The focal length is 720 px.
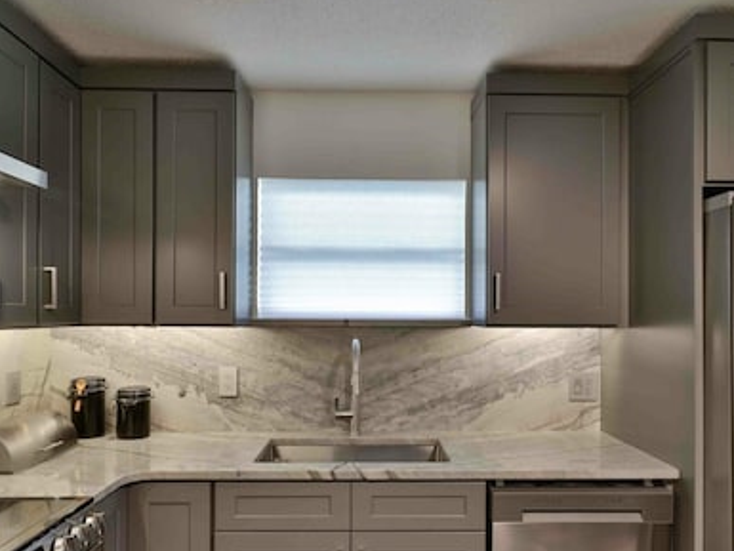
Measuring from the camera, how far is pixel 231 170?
2.76 meters

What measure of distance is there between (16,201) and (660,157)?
205cm

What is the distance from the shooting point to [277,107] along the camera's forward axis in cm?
305

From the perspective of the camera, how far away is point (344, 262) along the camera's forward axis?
9.81ft

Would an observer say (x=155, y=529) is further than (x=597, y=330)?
No

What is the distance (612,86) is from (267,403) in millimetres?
1857

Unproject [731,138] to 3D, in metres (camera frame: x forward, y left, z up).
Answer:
(2.10, -1.11, 0.42)

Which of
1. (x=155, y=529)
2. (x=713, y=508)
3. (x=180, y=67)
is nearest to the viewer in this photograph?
(x=713, y=508)

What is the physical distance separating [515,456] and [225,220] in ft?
4.47

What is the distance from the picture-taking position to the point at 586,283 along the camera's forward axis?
8.60 feet

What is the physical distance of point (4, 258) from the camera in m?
2.28

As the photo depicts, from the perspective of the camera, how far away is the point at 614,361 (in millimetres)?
2767

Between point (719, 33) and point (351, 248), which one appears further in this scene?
point (351, 248)

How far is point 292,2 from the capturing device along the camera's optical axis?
2.21 m

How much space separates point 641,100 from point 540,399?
1.26 metres

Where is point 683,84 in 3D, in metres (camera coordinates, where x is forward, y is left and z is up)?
(2.19, -0.99, 0.60)

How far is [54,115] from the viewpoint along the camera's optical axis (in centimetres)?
260

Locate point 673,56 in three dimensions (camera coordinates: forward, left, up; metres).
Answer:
(2.26, -0.99, 0.71)

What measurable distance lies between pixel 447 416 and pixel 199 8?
176 centimetres

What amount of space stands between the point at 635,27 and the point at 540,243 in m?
0.80

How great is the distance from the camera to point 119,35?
8.34 ft

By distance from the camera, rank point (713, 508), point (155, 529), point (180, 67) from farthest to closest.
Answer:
point (180, 67), point (155, 529), point (713, 508)

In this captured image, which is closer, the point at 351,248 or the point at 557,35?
the point at 557,35
